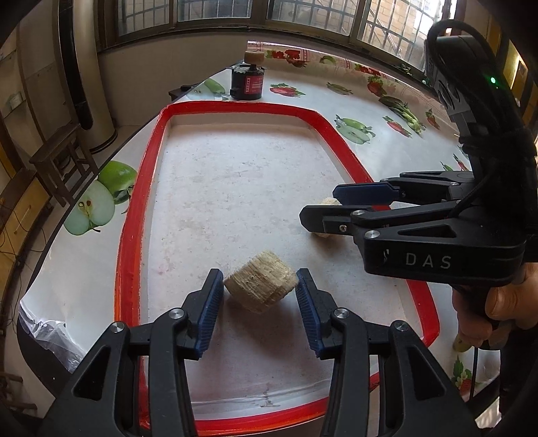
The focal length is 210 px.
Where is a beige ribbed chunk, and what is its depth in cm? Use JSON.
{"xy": [260, 285], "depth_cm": 9.9}
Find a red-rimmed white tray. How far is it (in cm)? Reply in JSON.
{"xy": [134, 201], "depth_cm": 12.4}
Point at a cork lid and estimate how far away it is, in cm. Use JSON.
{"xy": [254, 57], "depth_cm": 26.3}
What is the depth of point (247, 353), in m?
0.105
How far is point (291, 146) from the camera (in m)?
0.234
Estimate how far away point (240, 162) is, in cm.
20.3
